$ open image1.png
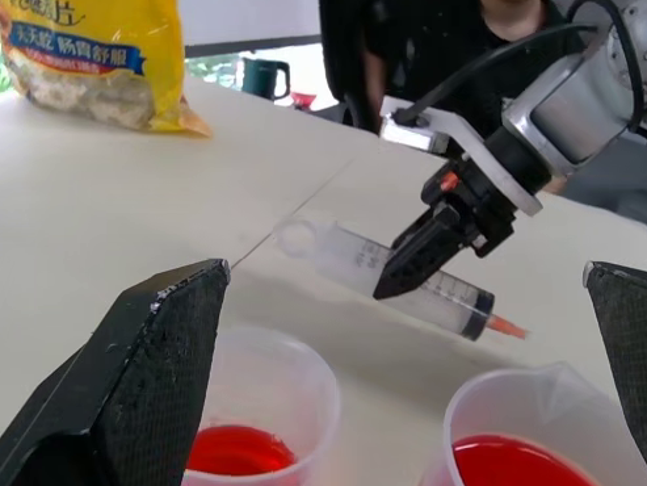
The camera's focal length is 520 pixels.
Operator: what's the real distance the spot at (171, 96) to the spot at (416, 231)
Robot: 36.6 cm
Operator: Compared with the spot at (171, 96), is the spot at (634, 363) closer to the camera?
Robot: yep
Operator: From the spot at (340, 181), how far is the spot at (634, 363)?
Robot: 50.1 cm
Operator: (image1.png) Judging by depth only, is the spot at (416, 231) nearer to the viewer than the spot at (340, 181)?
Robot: yep
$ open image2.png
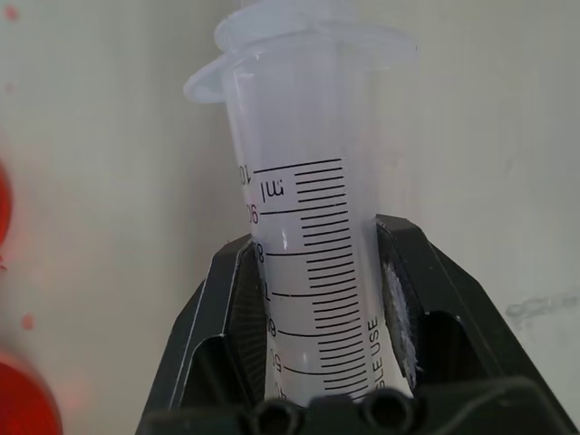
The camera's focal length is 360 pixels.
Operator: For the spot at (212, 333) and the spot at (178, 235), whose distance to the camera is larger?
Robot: the spot at (178, 235)
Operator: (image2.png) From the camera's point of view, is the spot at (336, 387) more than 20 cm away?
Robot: nope
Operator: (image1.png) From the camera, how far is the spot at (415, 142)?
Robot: 30.6 cm
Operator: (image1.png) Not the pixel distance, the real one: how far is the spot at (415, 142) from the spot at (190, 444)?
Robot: 25.5 cm
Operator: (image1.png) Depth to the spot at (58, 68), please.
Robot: 52.7 cm
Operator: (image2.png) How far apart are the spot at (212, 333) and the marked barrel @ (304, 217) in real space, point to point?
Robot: 3.3 cm
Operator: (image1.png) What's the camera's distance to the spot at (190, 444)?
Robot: 8.0 cm
